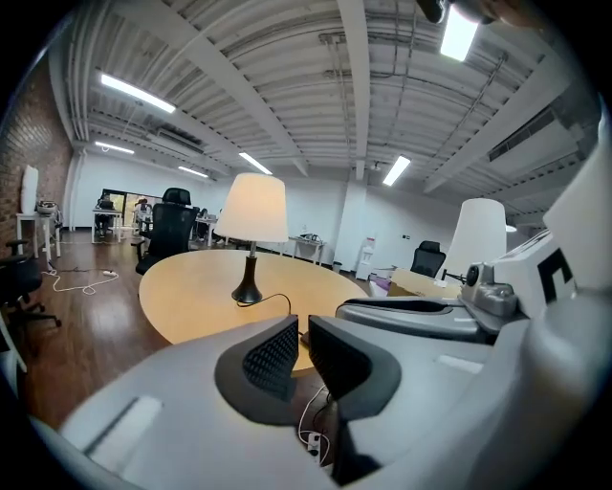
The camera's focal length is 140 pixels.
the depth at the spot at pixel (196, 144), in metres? 3.1
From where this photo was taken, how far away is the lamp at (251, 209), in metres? 0.3
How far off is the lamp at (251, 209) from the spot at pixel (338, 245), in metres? 3.8
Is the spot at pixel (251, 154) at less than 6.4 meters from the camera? Yes.
